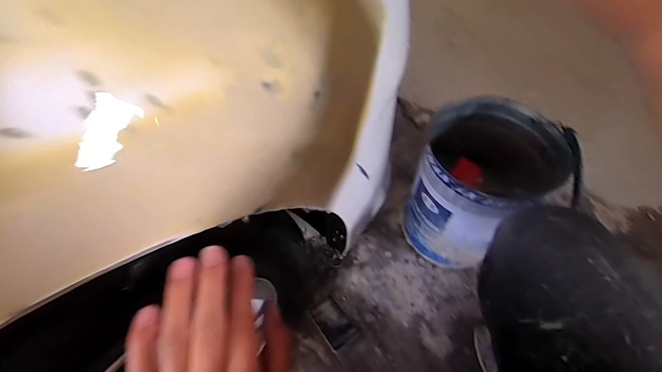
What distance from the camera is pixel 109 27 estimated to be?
0.172 metres

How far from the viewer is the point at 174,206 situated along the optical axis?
0.223m

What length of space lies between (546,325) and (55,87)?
20.24 inches

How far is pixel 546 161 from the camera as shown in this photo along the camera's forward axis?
0.680 meters

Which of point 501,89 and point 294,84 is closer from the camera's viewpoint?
point 294,84

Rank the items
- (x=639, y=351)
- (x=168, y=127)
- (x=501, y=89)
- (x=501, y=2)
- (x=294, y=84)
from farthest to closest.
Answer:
(x=501, y=89) → (x=501, y=2) → (x=639, y=351) → (x=294, y=84) → (x=168, y=127)

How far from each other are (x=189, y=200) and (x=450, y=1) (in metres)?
1.152

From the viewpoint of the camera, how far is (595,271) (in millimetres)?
383

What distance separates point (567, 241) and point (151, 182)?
446 mm

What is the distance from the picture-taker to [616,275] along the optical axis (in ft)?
1.259

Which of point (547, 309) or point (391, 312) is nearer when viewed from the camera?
point (547, 309)

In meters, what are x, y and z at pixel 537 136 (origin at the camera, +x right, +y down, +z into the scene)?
(0.426, -0.101, 0.676)

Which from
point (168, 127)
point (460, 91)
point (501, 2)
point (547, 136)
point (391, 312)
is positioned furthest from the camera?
point (460, 91)

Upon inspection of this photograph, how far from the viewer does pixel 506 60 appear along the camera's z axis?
1011 mm

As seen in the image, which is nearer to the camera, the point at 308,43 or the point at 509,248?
the point at 308,43

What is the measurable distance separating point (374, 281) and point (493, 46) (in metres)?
0.806

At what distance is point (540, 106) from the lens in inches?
39.44

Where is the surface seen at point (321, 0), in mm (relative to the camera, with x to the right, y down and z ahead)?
(-8, -160, 283)

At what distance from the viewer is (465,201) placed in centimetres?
62.5

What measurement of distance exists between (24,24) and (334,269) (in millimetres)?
785

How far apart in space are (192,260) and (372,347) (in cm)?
66.1

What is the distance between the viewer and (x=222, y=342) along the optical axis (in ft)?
0.689

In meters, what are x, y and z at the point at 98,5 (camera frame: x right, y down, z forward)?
(-0.120, -0.093, 0.168)
